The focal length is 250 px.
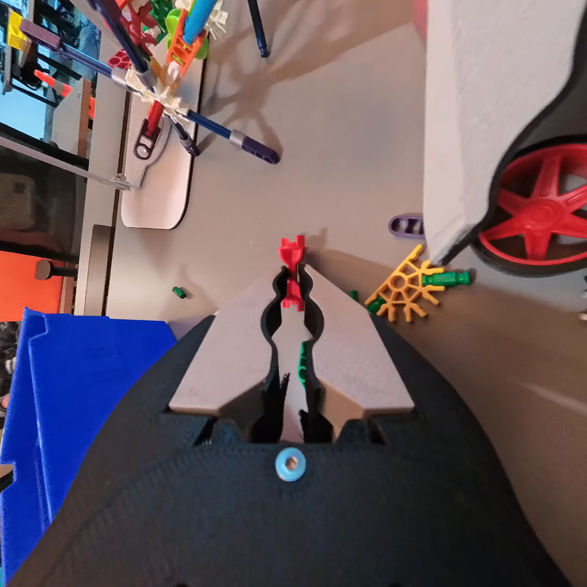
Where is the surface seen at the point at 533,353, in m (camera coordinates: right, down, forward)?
(0.090, 0.023, 0.092)

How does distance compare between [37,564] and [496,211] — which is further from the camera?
[496,211]

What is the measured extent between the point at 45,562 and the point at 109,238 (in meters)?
0.433

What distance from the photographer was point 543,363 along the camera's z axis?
0.297 ft

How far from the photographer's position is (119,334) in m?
0.211

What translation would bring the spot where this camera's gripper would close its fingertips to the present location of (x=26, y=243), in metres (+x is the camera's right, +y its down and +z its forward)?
(-1.000, -0.170, 0.769)

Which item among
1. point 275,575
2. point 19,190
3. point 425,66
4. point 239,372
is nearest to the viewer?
point 275,575

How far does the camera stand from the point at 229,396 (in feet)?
0.216

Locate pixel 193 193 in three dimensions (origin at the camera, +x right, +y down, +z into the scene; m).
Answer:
(-0.097, -0.097, 0.238)

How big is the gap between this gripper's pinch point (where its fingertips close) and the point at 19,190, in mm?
1322

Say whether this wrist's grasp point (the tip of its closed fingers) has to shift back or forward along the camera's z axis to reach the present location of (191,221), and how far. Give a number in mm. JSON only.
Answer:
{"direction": "forward", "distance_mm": 87}

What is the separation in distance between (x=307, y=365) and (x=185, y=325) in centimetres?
19.8

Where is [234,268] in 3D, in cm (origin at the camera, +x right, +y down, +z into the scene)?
(-4.7, -2.0, 19.7)

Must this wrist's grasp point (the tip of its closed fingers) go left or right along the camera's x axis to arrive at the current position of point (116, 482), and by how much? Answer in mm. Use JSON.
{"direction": "left", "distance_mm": 36}

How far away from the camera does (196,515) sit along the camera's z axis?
0.140 ft

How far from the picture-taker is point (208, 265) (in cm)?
22.0

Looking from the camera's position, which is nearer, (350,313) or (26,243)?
(350,313)

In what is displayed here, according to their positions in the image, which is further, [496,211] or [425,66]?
[425,66]

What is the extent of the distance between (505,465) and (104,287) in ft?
1.577

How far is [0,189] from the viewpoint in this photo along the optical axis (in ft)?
2.835

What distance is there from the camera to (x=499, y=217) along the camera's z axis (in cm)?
9.5

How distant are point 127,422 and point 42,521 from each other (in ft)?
1.062

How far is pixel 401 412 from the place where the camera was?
0.063 meters

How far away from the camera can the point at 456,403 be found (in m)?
0.064

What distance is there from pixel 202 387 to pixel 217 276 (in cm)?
15.4

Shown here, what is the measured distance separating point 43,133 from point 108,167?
20.173 feet

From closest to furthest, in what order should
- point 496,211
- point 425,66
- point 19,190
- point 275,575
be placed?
point 275,575 < point 496,211 < point 425,66 < point 19,190
